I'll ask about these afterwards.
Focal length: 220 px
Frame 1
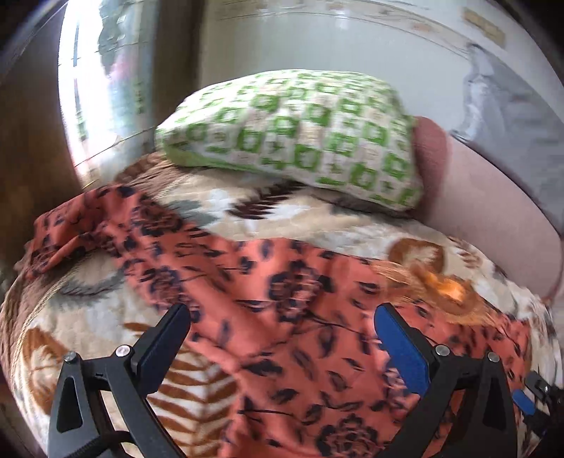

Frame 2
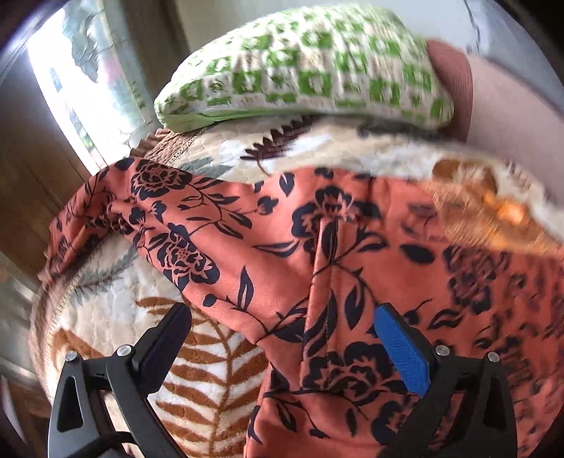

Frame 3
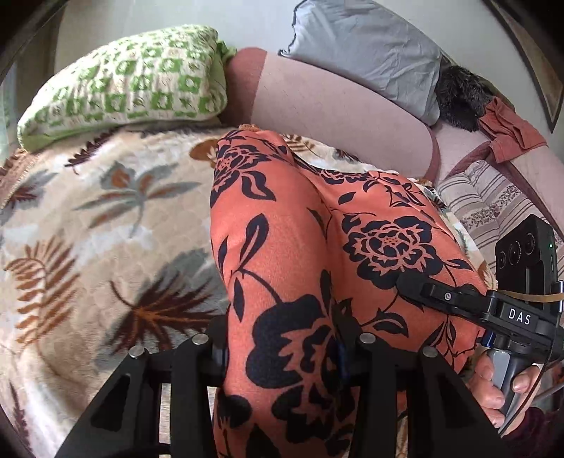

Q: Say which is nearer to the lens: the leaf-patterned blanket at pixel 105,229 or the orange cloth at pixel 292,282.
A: The orange cloth.
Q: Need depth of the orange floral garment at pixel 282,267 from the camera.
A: Roughly 86 mm.
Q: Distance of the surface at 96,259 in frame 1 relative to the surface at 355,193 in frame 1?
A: Roughly 411 mm.
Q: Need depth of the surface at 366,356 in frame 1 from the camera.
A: Roughly 187 mm.
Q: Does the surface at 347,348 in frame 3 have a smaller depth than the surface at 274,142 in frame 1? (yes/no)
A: Yes.
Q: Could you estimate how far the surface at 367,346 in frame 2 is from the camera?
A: Roughly 117 mm.
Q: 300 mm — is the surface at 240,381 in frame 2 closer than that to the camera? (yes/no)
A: Yes.
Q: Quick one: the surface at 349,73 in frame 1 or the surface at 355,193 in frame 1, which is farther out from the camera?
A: The surface at 349,73 in frame 1.
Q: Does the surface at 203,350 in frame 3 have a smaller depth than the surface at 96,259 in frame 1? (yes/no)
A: Yes.
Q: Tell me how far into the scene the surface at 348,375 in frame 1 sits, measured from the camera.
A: Roughly 171 mm.
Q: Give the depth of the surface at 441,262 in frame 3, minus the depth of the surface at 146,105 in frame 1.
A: -440 mm.
